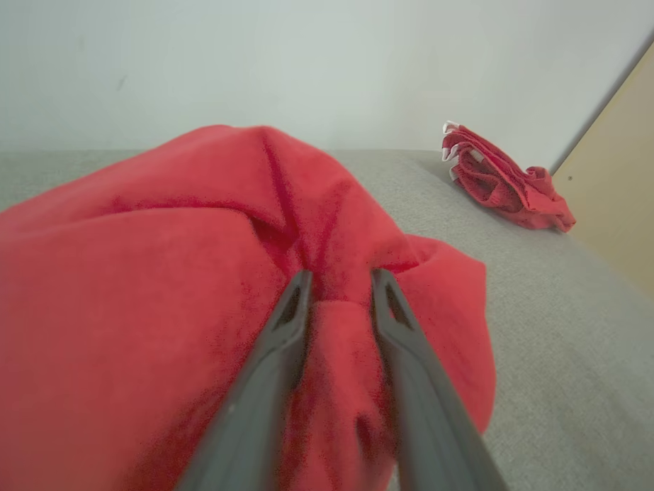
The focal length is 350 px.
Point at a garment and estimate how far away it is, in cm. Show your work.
Position in the image: (514, 190)
Edges: (491, 208), (515, 163)
Size in the image = sqrt((515 - 491)^2 + (208 - 163)^2) = 51 px
True size ≈ 5.5 cm
Distance = focal length * true size / size in the image = 350 * 5.5 / 51 = 37.7 cm
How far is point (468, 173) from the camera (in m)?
0.404
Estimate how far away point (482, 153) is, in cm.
38.3
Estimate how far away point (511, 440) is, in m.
0.190
